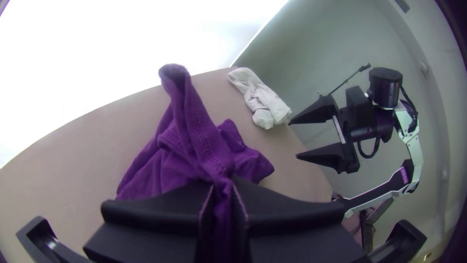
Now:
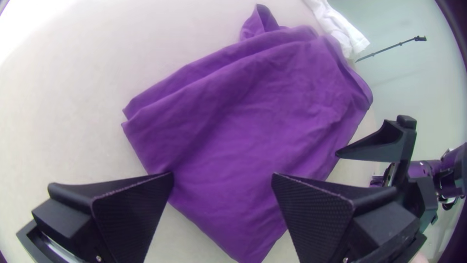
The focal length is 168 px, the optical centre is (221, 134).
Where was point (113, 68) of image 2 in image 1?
[120, 165]
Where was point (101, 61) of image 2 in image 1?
[113, 160]
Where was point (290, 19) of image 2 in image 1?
[218, 115]
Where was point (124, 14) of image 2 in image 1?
[119, 132]
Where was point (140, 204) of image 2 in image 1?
on the gripper
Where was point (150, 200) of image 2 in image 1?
on the gripper
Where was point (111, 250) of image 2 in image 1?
on the gripper
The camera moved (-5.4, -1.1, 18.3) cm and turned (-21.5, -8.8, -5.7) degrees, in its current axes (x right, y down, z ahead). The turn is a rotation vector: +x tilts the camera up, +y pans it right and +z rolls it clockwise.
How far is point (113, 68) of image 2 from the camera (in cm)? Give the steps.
Match in image 1: (120, 165)
Lens distortion: too large to triangulate
Depth ≈ 11.6 cm
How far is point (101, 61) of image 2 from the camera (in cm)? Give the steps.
Match in image 1: (113, 160)
Lens distortion: too large to triangulate
Depth ≈ 11.1 cm
